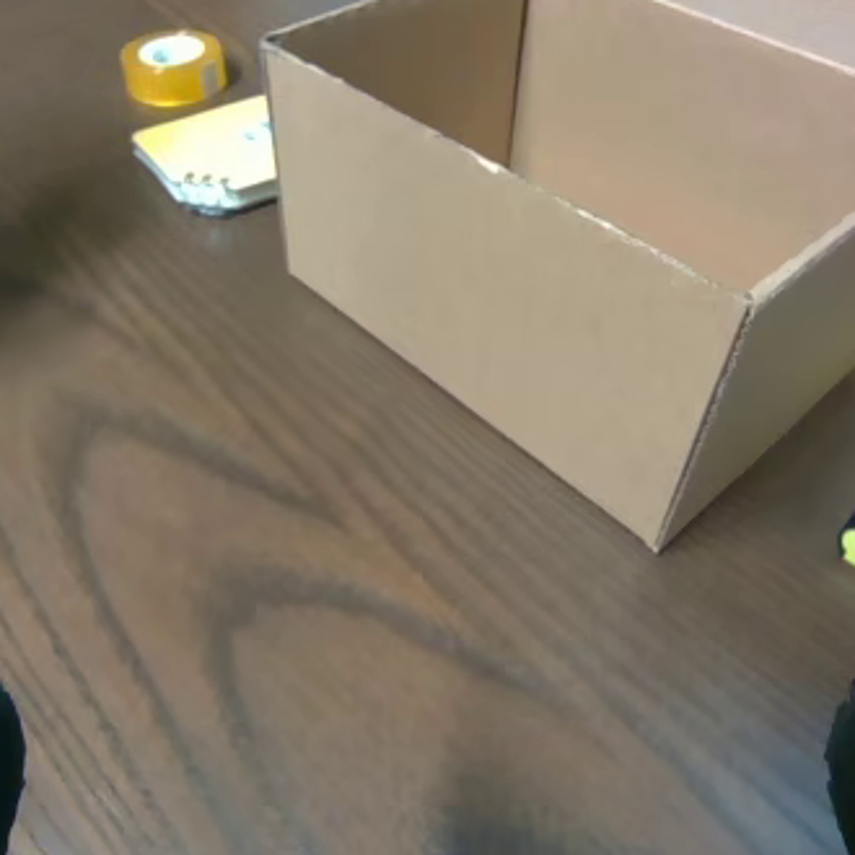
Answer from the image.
**Question:** What depth does the camera see the yellow tape roll at (millimetres)? No need to be exact.
**Answer:** 452 mm.

**Question:** width of the yellow tape roll (millimetres)? No need to be exact.
**Answer:** 54 mm.

